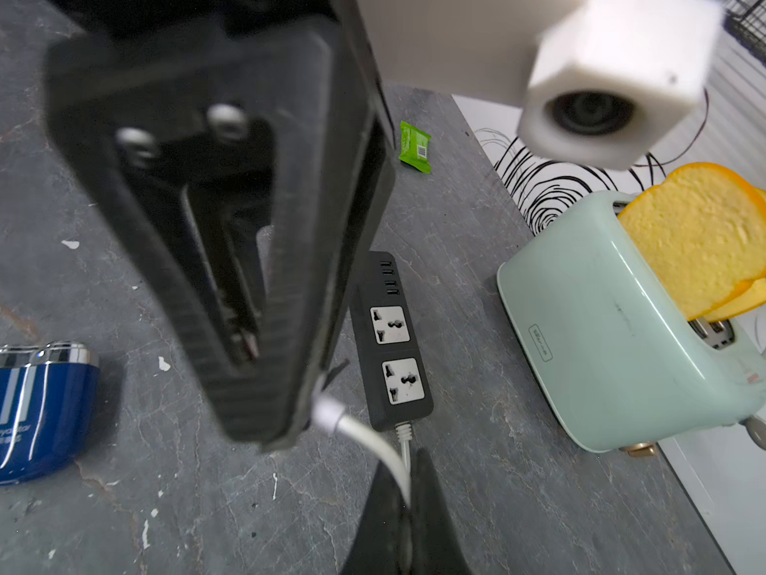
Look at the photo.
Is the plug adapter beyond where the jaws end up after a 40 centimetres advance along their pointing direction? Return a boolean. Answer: False
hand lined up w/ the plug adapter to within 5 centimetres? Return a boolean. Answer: False
